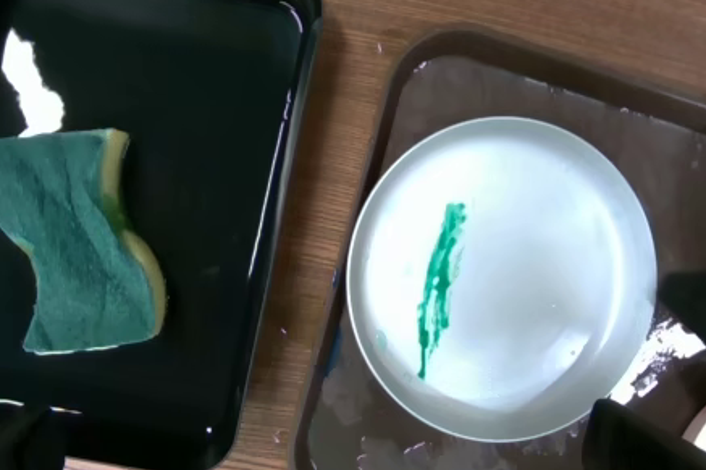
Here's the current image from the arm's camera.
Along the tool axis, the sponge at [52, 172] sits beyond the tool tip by 17.9 cm.
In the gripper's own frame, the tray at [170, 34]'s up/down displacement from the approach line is 4.8 cm up.
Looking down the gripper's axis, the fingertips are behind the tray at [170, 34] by 24.7 cm.
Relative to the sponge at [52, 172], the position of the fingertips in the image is lower.
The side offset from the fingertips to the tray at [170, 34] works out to 8.7 cm left.
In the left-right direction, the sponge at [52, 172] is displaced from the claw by 13.5 cm left.
